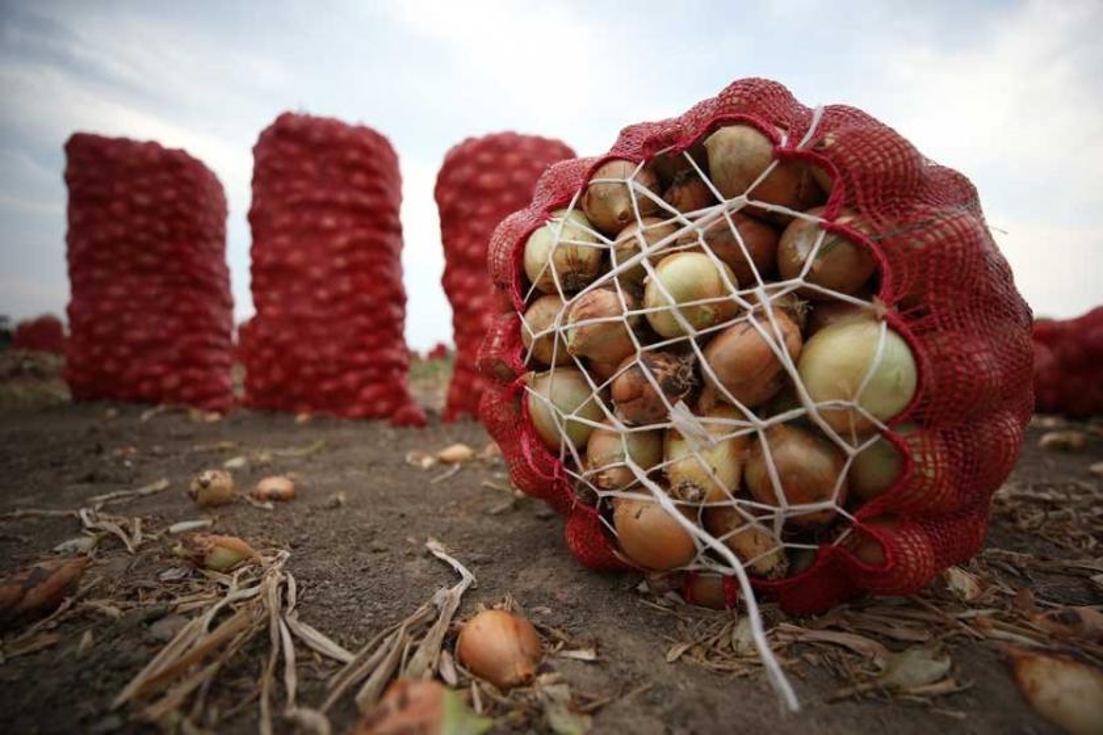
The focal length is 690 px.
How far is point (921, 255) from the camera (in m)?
0.469
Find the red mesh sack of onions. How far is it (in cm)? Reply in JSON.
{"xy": [759, 355], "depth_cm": 46.7}
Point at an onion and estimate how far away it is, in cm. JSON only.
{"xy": [850, 369], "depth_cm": 45.7}
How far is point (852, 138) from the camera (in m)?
0.490
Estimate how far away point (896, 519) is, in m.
0.496
